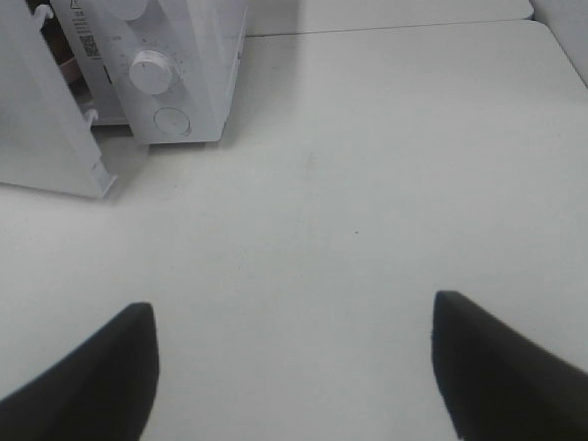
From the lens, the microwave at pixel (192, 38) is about 430 mm away.
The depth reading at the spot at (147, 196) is 494 mm.
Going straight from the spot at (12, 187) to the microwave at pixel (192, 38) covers 249 mm.
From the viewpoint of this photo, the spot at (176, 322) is 401 mm away.
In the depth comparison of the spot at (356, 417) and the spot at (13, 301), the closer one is the spot at (356, 417).
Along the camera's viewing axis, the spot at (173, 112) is 492 mm out.
